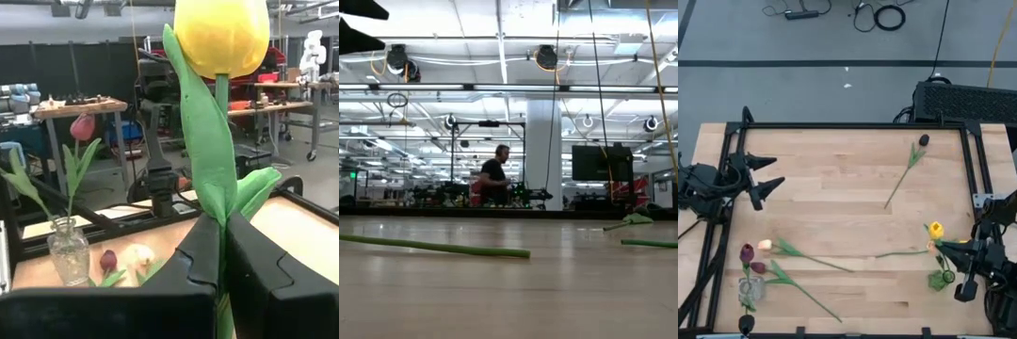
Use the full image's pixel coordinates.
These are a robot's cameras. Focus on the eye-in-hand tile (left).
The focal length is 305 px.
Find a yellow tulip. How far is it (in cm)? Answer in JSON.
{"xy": [222, 33], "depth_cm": 10.0}
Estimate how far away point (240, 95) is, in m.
4.542
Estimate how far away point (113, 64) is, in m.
4.426
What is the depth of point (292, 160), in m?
3.923
